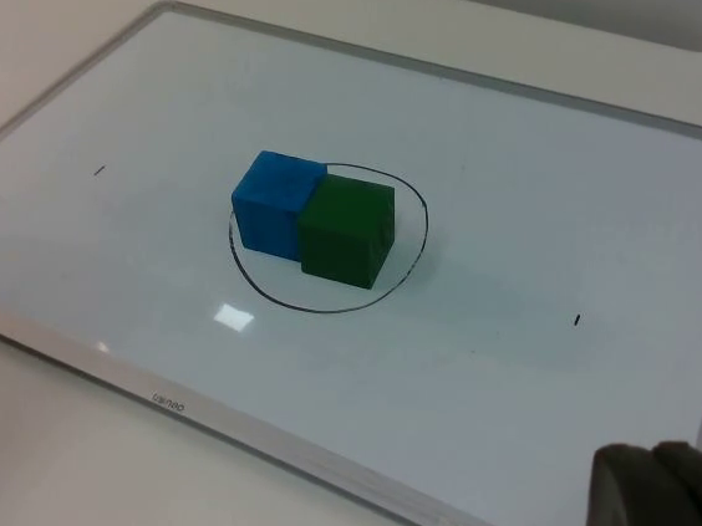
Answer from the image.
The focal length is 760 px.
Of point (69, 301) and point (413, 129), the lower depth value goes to point (69, 301).
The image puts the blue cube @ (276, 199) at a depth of 481 millimetres.
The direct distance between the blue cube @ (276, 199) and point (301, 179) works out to 23 millimetres.
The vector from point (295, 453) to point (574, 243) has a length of 238 millimetres.
